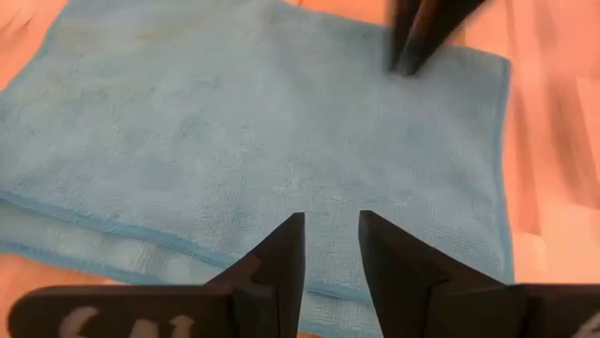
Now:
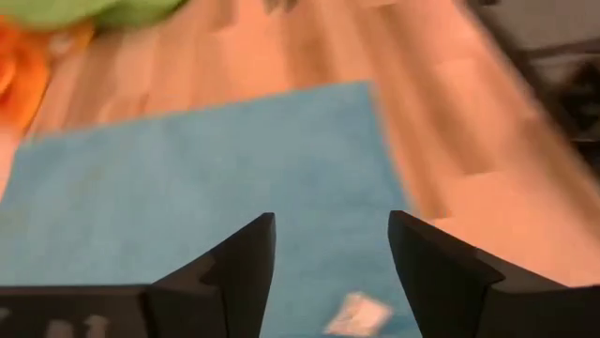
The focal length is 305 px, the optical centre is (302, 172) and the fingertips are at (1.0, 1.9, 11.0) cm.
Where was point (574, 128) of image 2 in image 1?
out of view
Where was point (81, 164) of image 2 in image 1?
[164, 13]
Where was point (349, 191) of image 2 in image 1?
[449, 166]
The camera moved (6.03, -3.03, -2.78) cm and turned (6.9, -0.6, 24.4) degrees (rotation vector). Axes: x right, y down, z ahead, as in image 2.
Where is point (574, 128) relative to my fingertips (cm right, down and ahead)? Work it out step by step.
Match in image 1: out of view, so can't triangulate
Depth by eye ≈ 20.2 cm
Right of the camera ≈ 18.3 cm
Down from the camera ≈ -3.0 cm
From the fingertips = (right, down, depth) − fingertips = (18.3, -3.0, 20.2) − (1.0, 1.9, 11.0) = (17.3, -4.9, 9.2) cm
Between the fingers? no
